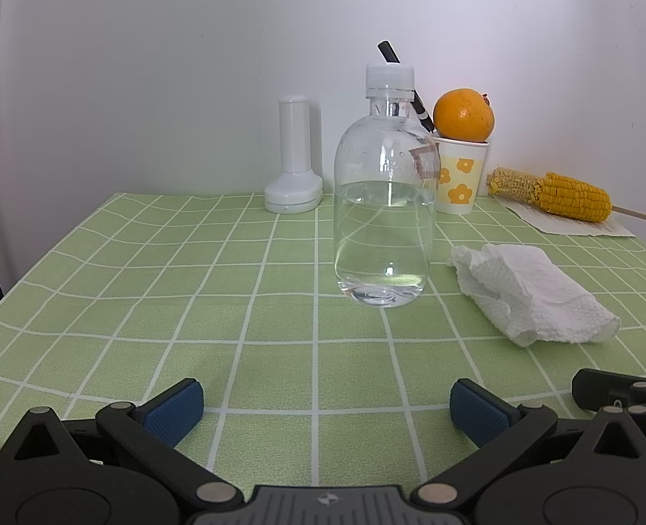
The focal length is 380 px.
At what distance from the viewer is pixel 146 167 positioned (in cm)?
43.3

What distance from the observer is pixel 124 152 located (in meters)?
0.423

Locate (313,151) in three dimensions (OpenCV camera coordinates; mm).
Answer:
(-11, -131, 434)

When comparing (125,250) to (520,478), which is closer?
(520,478)

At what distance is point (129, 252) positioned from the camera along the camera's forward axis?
0.294m

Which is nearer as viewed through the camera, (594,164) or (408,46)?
(408,46)

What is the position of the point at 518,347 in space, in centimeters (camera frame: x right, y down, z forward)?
(10.6, 4.4, 18.1)

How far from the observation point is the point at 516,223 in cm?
36.8

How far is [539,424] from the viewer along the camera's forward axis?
0.077 meters

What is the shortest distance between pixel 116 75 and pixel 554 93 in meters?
0.557

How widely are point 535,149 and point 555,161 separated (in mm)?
40

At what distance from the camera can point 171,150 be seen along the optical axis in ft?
1.400

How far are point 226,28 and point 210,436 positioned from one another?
0.418 metres

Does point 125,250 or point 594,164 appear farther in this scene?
point 594,164

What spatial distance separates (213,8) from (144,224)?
263 mm

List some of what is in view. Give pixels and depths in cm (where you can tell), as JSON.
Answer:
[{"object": "clear plastic bottle", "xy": [384, 212]}, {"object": "green checked tablecloth", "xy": [177, 282], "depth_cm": 24.6}, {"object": "white stand", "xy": [294, 162], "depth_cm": 39.3}, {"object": "crumpled white paper towel", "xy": [531, 292]}]

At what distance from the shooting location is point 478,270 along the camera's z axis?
21.7cm

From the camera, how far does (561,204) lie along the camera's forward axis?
0.391 meters
